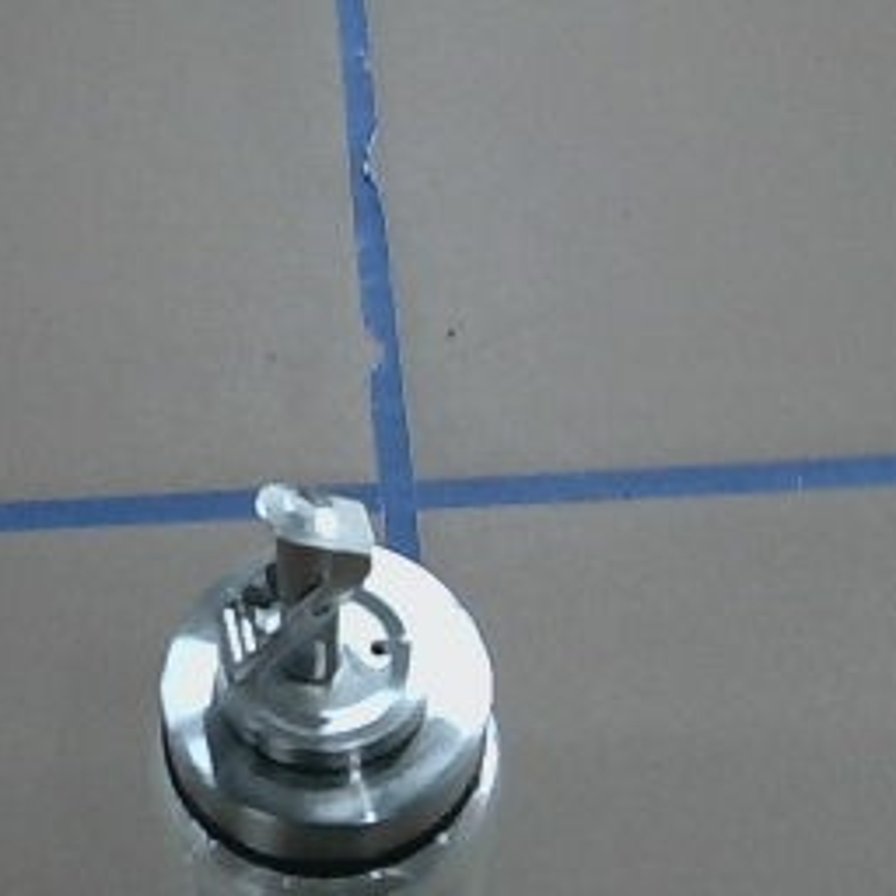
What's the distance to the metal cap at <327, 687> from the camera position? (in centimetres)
22.6cm.

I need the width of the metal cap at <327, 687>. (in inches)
1.9in.

